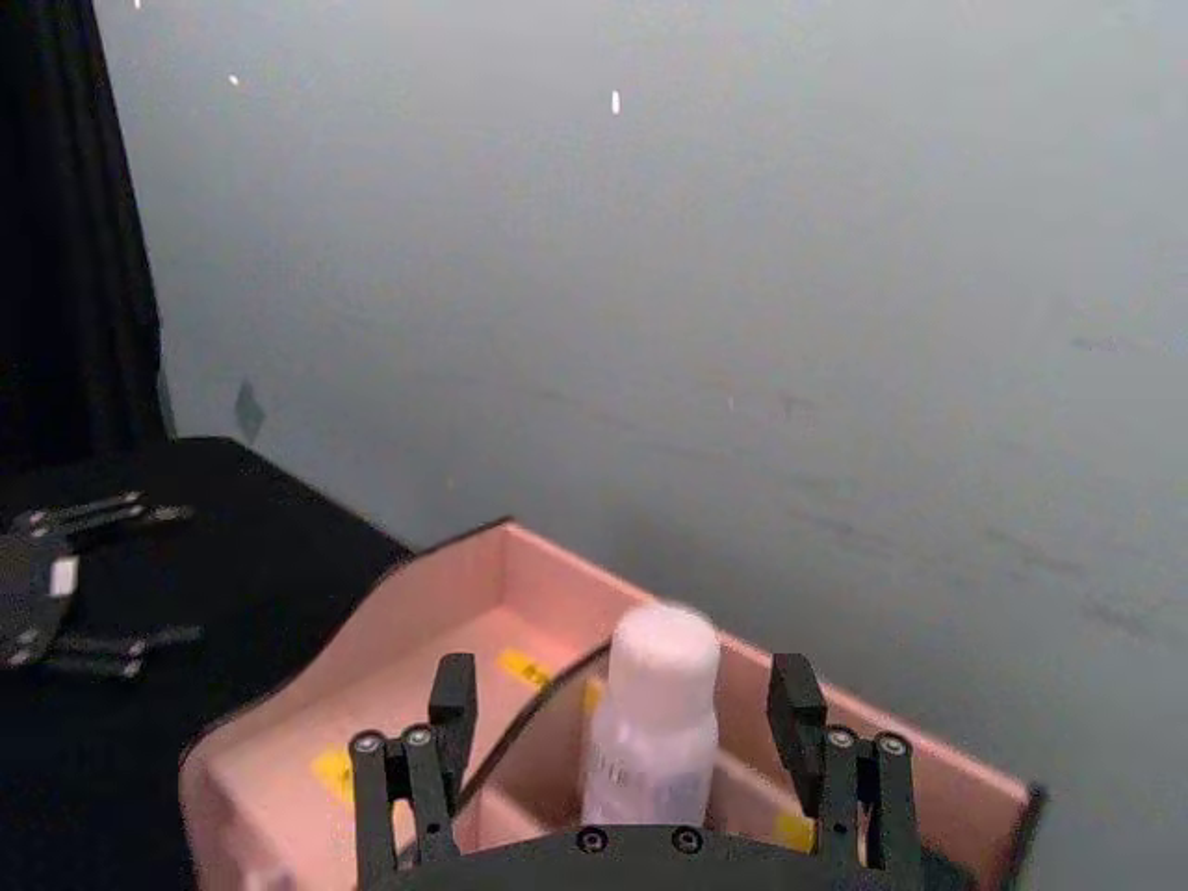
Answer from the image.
Edge to edge, how wide is the lid? I need it in m. Use a full sentence. Measured across, the lid comes to 0.034 m.
